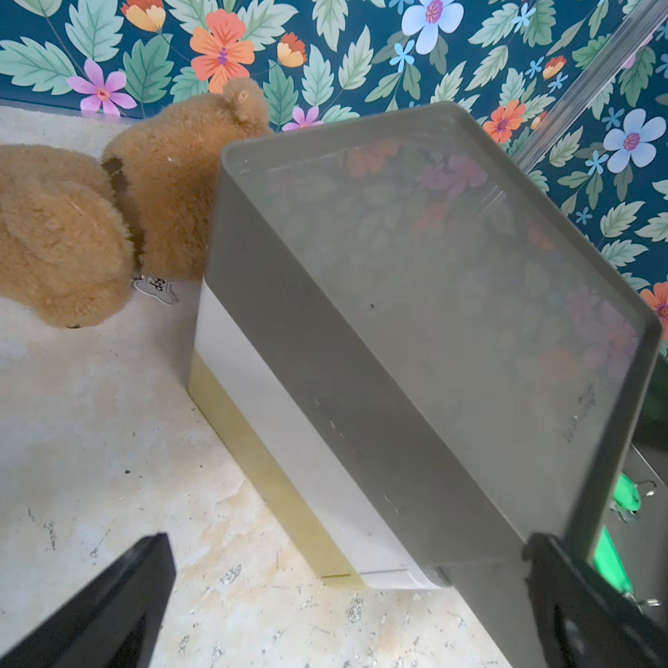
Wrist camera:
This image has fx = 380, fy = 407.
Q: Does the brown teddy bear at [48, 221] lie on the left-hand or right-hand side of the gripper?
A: left
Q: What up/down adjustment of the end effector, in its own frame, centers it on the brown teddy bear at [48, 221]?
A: up by 4.8 centimetres
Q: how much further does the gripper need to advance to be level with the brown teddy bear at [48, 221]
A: 15.9 centimetres
